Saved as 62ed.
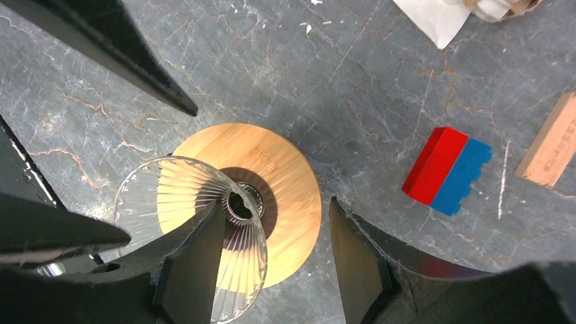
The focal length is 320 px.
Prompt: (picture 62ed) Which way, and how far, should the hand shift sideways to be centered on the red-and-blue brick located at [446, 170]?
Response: Close to 135 mm to the right.

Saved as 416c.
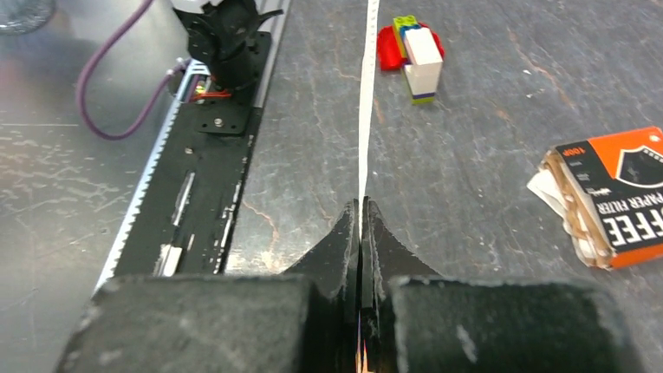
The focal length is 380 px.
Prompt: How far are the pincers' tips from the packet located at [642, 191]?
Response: Estimated at 388 mm.

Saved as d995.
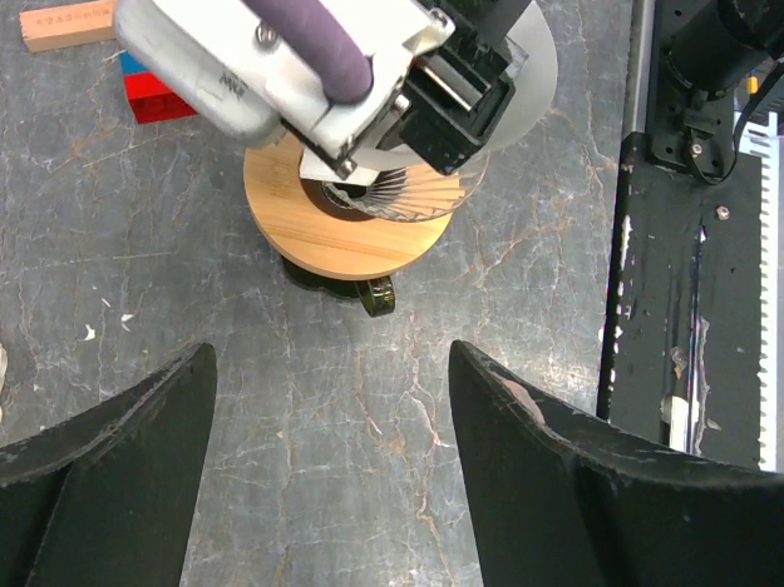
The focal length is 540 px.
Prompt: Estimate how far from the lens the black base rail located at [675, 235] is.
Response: It's roughly 422 mm from the lens.

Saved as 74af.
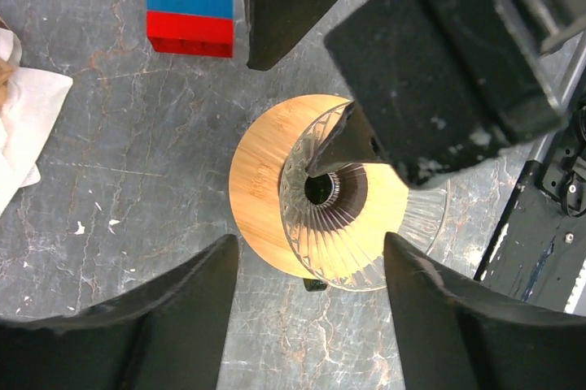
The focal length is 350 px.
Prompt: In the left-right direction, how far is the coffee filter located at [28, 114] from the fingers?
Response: My estimate is 215 mm to the left.

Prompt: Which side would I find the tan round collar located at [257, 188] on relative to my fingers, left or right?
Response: My answer: left.

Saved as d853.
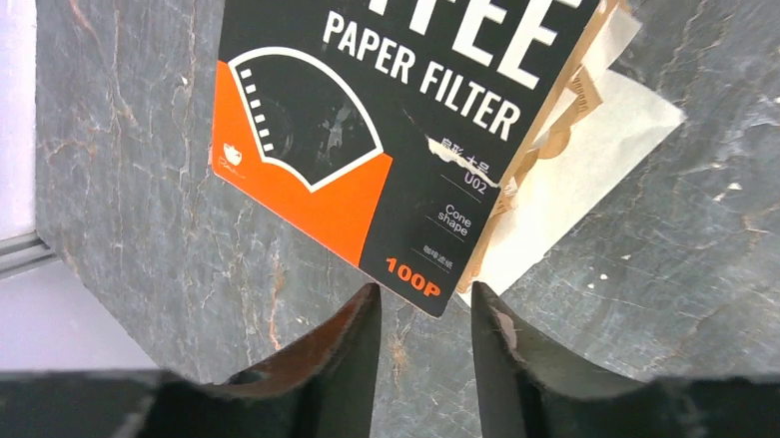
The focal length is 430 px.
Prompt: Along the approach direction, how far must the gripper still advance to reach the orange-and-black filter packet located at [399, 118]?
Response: 46 mm along the approach axis.

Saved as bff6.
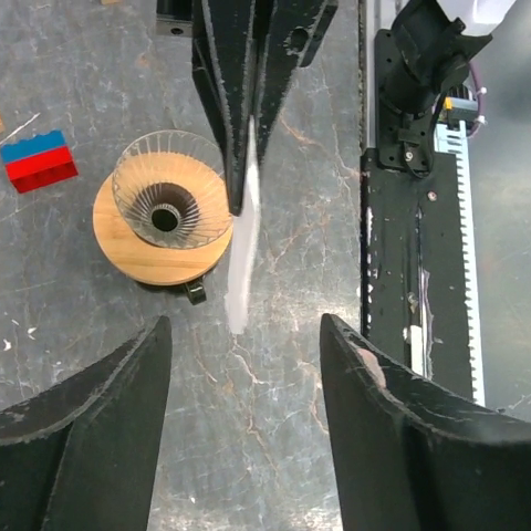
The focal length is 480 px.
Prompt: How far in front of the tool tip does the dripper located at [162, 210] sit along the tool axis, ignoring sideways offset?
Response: About 228 mm, forward only.

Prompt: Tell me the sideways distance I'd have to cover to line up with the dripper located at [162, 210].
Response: Close to 74 mm to the left.

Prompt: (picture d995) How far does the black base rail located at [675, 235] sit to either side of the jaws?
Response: I'd say 268 mm to the right.

